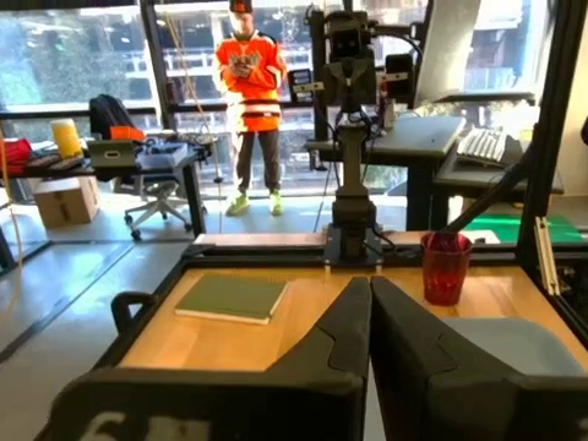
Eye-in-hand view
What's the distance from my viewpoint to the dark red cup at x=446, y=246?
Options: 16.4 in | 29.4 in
29.4 in
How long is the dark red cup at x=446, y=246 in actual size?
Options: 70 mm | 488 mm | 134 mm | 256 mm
134 mm
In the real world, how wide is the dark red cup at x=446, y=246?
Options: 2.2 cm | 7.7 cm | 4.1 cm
7.7 cm
